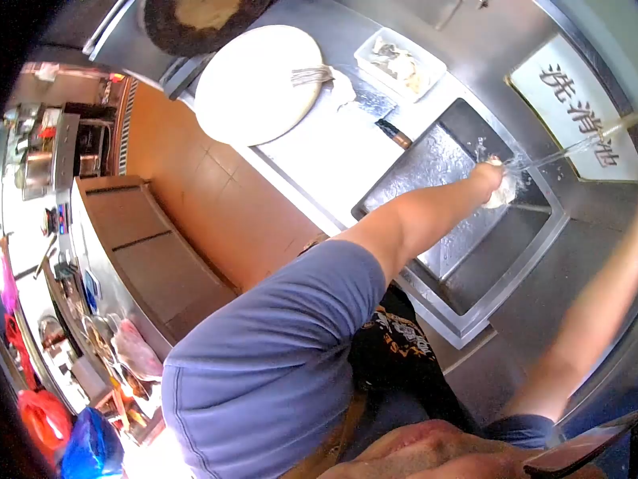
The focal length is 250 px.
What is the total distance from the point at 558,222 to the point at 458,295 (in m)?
0.414

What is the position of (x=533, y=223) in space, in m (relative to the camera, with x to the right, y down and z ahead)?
(0.697, -0.056, 0.573)

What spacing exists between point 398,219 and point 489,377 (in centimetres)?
60.6

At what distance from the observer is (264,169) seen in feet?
2.056

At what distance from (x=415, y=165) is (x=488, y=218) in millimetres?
347

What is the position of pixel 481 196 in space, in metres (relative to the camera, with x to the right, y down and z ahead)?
(0.298, -0.082, 0.377)

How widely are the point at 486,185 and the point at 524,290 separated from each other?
0.380 m

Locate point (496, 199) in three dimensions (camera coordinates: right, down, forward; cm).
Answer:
(41.1, -9.8, 45.6)

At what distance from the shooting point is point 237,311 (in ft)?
0.537

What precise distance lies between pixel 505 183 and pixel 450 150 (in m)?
0.374

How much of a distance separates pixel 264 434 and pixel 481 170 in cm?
51.1

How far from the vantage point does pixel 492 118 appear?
473 mm

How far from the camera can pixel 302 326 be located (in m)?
0.168

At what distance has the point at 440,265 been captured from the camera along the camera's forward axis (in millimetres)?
838

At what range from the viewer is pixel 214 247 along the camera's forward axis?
165.3 cm

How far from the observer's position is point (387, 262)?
262mm

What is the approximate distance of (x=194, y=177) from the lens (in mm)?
1464

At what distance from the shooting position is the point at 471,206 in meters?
0.365
